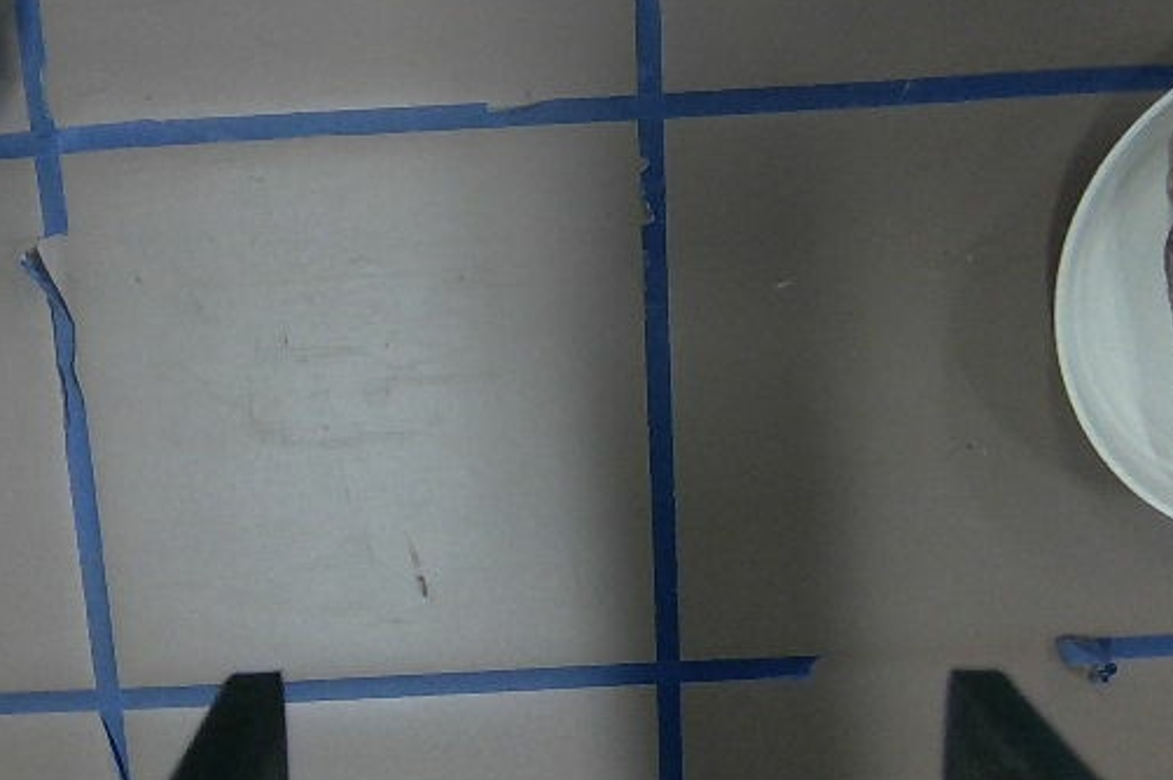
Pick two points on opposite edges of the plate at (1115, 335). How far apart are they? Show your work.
Actual size ≈ 15.7 cm
Edge pixels: (1158, 101), (1158, 507)
Size in pixels = 507 − 101 = 406 px
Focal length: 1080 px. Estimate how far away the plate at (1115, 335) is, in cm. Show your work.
Distance = focal length × actual size ÷ size in pixels = 1080 × 15.7 ÷ 406 = 41.8 cm
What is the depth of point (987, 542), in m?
0.454
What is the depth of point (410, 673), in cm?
46.4
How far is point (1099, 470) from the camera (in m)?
0.449
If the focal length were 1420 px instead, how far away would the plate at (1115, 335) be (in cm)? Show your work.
Distance = focal length × actual size ÷ size in pixels = 1420 × 15.7 ÷ 406 = 54.9 cm
